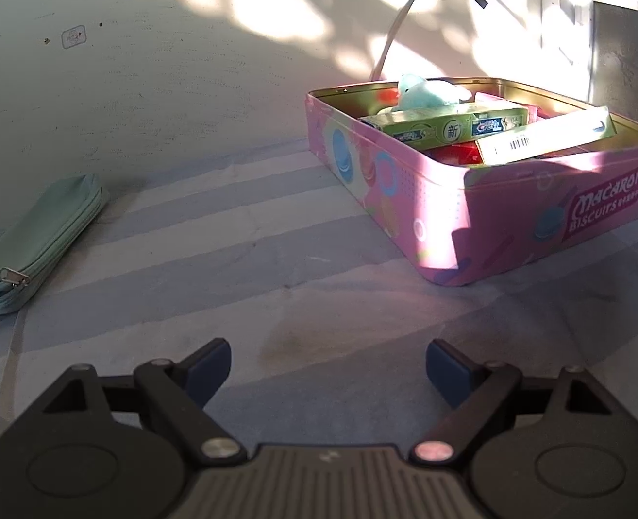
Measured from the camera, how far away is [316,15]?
39.7cm

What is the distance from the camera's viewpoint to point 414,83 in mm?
367

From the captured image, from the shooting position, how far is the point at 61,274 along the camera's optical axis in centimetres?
26.0

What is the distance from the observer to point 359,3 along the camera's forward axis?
40.0 cm

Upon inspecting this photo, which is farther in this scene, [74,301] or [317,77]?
[317,77]

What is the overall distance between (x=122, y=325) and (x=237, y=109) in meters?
0.336

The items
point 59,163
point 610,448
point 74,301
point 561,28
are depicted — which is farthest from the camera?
point 561,28

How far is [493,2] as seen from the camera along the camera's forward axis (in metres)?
0.438

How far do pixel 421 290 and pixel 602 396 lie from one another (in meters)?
0.137

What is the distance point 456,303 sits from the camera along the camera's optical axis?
0.188m

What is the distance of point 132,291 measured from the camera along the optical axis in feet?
0.751

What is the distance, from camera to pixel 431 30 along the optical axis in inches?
17.62

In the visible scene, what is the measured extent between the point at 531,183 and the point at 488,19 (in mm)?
485

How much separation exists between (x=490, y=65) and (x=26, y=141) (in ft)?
2.365

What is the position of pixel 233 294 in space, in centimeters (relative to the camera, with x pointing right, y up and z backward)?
(-5.2, -2.1, -21.6)

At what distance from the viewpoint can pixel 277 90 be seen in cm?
44.2

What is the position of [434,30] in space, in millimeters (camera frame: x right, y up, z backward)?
(172, 345, -449)

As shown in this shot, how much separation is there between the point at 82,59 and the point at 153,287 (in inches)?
13.31

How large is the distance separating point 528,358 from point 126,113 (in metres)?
0.484

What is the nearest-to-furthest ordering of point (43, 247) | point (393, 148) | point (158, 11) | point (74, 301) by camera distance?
1. point (393, 148)
2. point (74, 301)
3. point (43, 247)
4. point (158, 11)

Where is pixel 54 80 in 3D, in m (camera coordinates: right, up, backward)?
(-0.337, 0.226, -0.328)

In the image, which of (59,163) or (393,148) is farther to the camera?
(59,163)

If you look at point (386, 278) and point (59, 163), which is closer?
point (386, 278)
